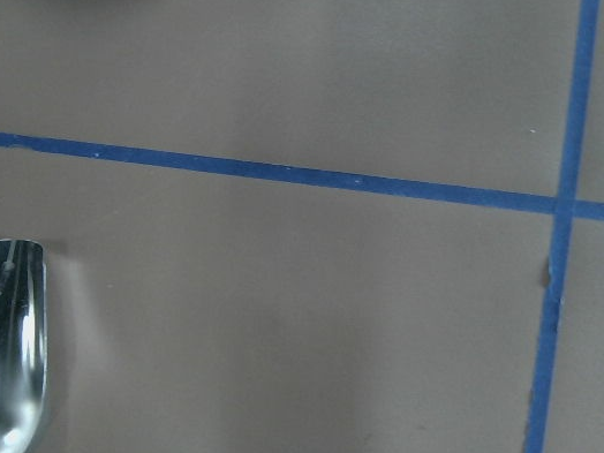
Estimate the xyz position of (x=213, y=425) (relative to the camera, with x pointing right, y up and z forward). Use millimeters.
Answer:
(-55, -125, 333)

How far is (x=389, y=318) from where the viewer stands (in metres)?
0.32

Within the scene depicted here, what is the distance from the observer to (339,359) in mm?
325

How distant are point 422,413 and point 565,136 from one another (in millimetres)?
181

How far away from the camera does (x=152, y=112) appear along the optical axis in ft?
1.12

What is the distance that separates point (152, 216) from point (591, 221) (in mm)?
263

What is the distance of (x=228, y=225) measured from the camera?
1.098 ft

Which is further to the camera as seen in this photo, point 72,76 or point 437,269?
point 72,76

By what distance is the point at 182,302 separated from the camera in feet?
1.11

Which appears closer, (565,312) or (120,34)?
(565,312)

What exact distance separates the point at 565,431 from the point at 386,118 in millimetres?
208

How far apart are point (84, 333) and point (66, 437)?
0.227ft

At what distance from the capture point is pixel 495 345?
12.36 inches

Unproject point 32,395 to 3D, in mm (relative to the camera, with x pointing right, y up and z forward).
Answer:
(-170, -107, 331)

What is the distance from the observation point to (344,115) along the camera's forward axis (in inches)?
12.89

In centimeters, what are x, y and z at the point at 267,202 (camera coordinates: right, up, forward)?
(-2.1, 1.5, 33.2)

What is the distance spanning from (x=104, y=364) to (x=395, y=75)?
260 millimetres

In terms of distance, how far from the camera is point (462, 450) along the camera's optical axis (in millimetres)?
315

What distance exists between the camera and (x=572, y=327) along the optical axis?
1.015 feet

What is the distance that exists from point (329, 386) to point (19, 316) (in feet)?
0.66
